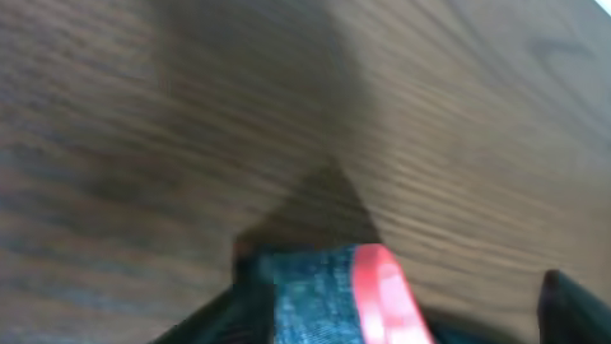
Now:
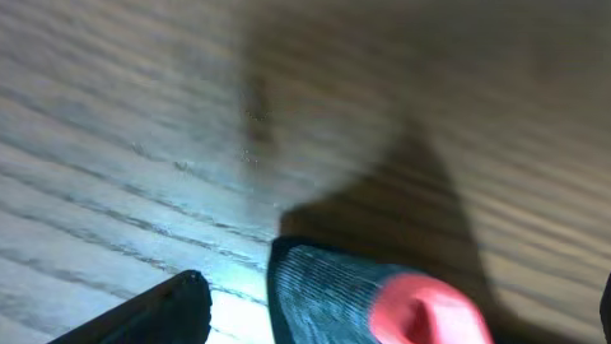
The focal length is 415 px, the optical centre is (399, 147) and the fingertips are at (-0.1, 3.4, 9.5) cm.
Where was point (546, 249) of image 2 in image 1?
[427, 245]
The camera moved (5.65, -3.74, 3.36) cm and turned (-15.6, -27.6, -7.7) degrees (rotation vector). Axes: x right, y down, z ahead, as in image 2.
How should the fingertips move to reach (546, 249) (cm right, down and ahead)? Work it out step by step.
Match in image 1: (427, 245)
Lens distortion: small
Without the rotation = (427, 245) rotated by (15.6, 27.6, 7.7) degrees = (641, 153)
Disparity in y = 153 - 249 = -96 px
Pixels from centre = 153 - 147 = 6 px
Depth = (focal length × move down - pixels from centre × move ahead) / disparity = (415 × (-3.74) - 6 × 3.36) / (-96) = (-1552.1 - 20.16) / (-96) = -1572.26 / (-96) = 16.4 cm
Right of the camera = (x - centre x) × depth / focal length = (546 - 399) × 16.4 / 415 = 5.8 cm
Down from the camera = (y - centre y) × depth / focal length = (249 - 147) × 16.4 / 415 = 4.0 cm
Offset = (right, down, depth) - fingertips = (5.8, 4.0, 16.4) - (-0.1, 3.4, 9.5) = (5.9, 0.6, 6.9) cm
If I closed now, would that point be between the fingertips? no
